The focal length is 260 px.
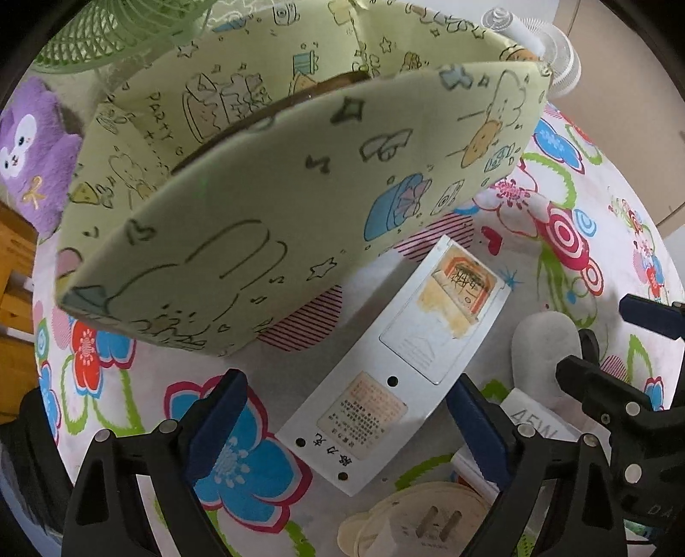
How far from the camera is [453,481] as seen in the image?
10.2cm

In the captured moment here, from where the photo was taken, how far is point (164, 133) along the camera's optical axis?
117 millimetres

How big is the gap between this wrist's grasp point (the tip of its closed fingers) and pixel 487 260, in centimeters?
10.0

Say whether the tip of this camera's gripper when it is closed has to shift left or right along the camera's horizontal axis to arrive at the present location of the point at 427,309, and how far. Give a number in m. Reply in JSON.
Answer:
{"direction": "right", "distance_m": 0.035}

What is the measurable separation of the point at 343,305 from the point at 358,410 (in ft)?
0.170

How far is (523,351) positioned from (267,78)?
23.1 cm

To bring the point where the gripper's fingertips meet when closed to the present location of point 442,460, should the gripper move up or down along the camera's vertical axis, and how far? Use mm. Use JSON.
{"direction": "down", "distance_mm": 45}

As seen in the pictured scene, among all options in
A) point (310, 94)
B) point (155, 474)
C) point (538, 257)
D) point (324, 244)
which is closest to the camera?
point (155, 474)

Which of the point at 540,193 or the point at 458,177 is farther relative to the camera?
the point at 540,193

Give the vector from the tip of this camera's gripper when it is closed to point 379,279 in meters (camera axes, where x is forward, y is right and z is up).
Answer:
(0.002, 0.018, 0.044)

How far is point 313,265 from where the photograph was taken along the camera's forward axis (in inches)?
3.58

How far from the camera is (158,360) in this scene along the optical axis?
0.407 feet

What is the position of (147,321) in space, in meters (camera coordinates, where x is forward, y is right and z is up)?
(0.057, -0.055, -0.006)

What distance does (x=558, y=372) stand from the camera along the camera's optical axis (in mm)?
88

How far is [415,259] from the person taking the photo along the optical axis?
0.441ft

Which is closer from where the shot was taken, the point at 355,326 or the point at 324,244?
the point at 324,244

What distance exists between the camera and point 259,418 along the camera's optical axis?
4.53 inches

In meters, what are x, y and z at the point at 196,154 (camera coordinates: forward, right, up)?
(0.147, -0.107, 0.105)

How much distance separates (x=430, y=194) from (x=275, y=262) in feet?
0.213

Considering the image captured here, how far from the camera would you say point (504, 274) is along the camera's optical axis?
0.131m

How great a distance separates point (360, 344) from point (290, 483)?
0.081 m

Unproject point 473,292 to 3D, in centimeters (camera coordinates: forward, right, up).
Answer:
(10.8, 5.7, 0.3)

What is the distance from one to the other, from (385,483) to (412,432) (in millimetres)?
37

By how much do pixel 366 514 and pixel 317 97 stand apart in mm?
159

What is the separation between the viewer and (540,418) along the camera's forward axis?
0.080 metres

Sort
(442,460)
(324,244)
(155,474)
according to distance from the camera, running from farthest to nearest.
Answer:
(442,460) → (324,244) → (155,474)

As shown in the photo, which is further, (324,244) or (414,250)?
(414,250)
